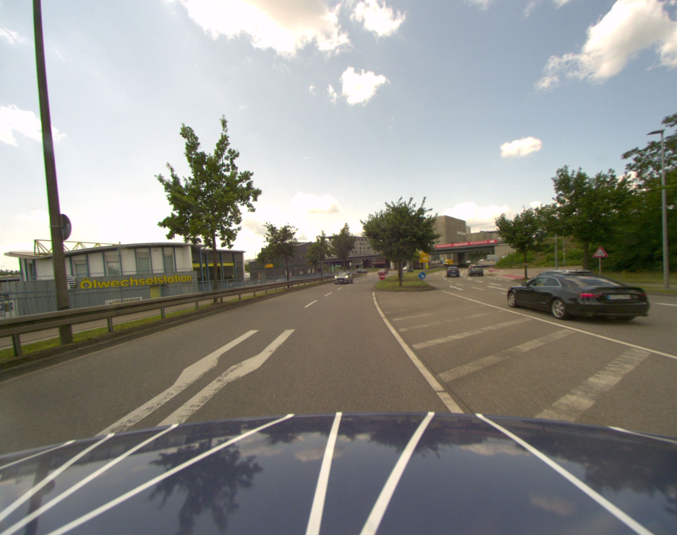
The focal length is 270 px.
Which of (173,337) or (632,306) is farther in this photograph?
(173,337)

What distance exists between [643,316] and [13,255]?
39.5 m

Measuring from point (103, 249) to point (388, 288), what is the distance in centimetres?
2507

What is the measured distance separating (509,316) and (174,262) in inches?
1205

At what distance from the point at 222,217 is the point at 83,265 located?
21.5 metres

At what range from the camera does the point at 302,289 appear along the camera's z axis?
2471cm

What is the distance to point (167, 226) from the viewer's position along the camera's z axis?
38.8 ft

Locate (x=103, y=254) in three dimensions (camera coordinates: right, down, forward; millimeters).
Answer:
(-21210, -1102, 24744)

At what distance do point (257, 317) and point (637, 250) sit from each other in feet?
111

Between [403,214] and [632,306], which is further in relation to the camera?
[403,214]

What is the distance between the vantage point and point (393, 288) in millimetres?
22583

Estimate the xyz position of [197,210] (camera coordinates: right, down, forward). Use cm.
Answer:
(-569, -227, 1114)

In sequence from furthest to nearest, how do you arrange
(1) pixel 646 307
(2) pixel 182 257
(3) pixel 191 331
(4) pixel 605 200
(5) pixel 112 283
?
(2) pixel 182 257, (5) pixel 112 283, (4) pixel 605 200, (3) pixel 191 331, (1) pixel 646 307

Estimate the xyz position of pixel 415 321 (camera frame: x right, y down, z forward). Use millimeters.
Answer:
(2496, 1768, 8815)

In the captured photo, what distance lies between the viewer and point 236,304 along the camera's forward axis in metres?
13.4

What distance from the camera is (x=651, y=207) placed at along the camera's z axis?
24314 mm

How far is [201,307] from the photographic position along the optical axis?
525 inches

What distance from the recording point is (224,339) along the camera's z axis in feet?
23.4

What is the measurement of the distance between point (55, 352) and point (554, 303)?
42.5 ft

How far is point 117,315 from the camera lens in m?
7.13

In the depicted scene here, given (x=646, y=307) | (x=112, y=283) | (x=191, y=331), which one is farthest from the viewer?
(x=112, y=283)

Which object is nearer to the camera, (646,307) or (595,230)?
(646,307)

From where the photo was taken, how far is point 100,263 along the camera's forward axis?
81.2 feet
